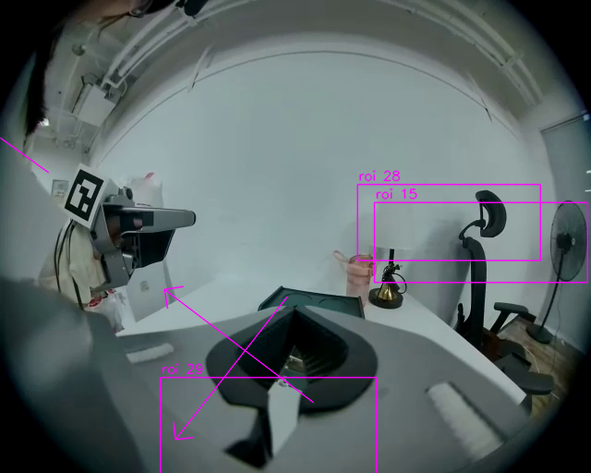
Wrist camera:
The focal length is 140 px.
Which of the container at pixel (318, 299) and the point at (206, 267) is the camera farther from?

The point at (206, 267), by depth.

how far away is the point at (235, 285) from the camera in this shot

587mm or so.

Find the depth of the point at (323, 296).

The point at (323, 296) sits about 387mm away.

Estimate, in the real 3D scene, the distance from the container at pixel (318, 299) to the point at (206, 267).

Roughly 612mm in a straight line.

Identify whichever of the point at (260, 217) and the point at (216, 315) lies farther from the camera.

Probably the point at (260, 217).

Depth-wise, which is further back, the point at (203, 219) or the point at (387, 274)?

The point at (203, 219).

